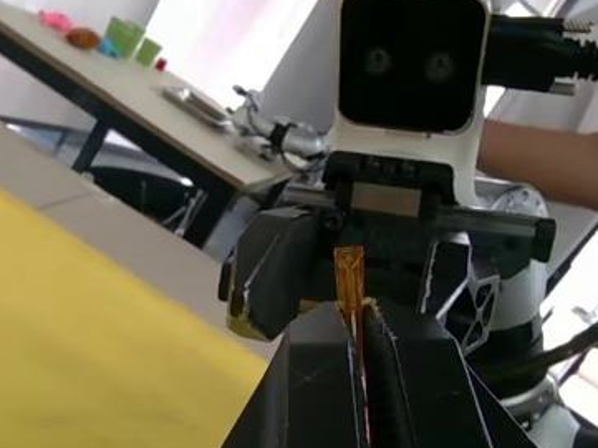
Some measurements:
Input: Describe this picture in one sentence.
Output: A dark gripper holds a small amber piece in front of another robot arm's gripper and camera, with a yellow surface on the left and a table of small colourful items behind.
Input: If I drew a straight line from the surface at (224, 186) to the small orange fuse at pixel (347, 276), how long would it be? No need to be exact.
Output: ~122 cm
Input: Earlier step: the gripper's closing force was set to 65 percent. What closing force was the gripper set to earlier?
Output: 65 percent
Input: Say the depth of the surface at (409, 138). No need to be exact.
Output: I'd estimate 20 cm.
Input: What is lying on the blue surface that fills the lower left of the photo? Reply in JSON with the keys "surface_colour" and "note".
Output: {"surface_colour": "yellow", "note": "The surface at the lower left is yellow, not blue, and nothing is plainly lying on the part in view."}
Input: Estimate the distance that separates the surface at (409, 138) and the surface at (299, 423). No need to be exact.
Output: approx 15 cm
Input: In this picture, how far from the camera is the small orange fuse at pixel (347, 276)? No need to be exact.
Output: 10 cm from the camera.
